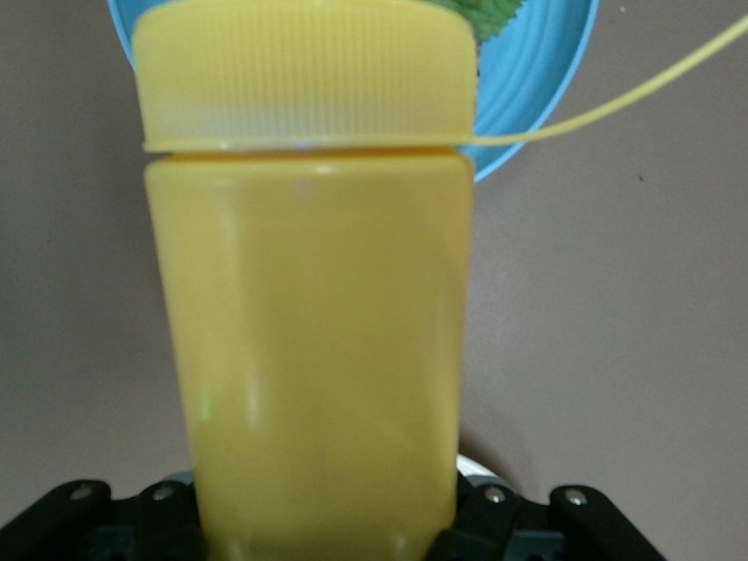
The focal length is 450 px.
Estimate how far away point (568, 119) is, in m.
0.22
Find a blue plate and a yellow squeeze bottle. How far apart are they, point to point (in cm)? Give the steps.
Blue plate: pixel (528, 64), depth ≈ 20.2 cm
Yellow squeeze bottle: pixel (310, 198), depth ≈ 6.7 cm
Offset across the image ≈ 11.6 cm
Depth offset = 20.2 - 6.7 = 13.5 cm
Straight-line distance = √(offset across the image² + depth offset²) = √(11.6² + 13.5²) = 17.8 cm
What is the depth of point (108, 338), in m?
0.23
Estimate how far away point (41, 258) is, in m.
0.22
